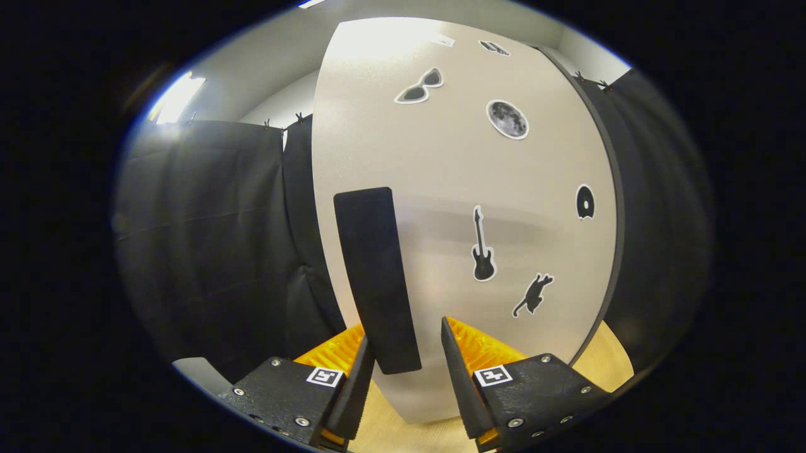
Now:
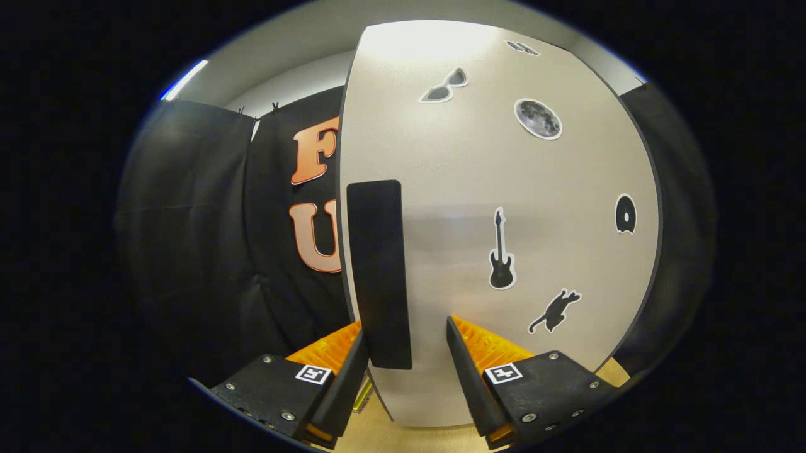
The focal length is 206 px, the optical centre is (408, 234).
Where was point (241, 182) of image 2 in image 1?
[280, 185]
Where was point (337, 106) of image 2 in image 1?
hidden
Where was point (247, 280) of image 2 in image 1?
[293, 274]
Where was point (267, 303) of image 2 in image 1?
[311, 293]
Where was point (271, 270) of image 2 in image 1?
[316, 263]
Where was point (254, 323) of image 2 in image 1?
[298, 312]
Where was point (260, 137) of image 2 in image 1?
[291, 146]
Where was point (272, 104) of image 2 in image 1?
[296, 115]
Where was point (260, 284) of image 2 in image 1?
[305, 276]
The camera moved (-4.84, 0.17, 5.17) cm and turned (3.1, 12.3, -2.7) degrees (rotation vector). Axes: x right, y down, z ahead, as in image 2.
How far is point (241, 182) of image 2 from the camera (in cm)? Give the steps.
Same point in image 1: (280, 185)
Lens distortion: too large to triangulate
Depth by eye ≈ 79.3 cm
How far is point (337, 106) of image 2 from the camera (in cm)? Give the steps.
Same point in image 1: hidden, so can't triangulate
Depth by eye ≈ 78.0 cm
